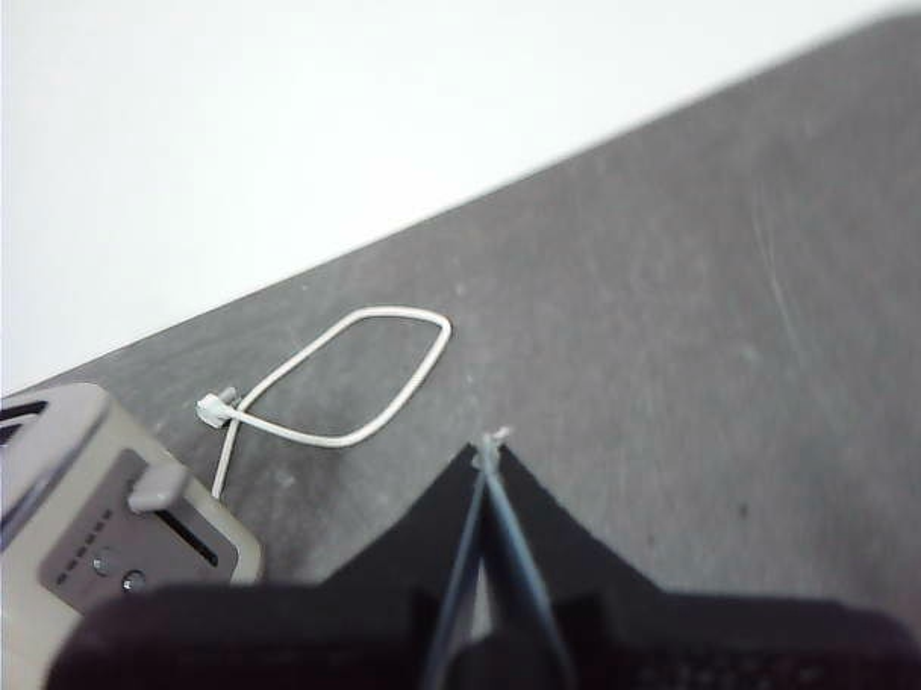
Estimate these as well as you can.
Input: how to center the jaws on the button near (x=158, y=491)? left or right, up or down, how much
Report lengths in cm.
Output: Needs 18.2 cm left and 14.5 cm down to point at the button near (x=158, y=491).
